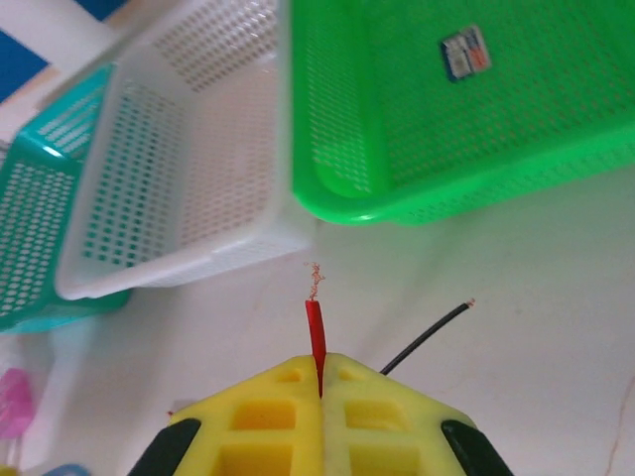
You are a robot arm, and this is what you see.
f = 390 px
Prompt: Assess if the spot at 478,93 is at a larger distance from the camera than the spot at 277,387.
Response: yes

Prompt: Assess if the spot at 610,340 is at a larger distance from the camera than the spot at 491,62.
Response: no

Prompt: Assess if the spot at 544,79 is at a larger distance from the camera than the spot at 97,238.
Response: no

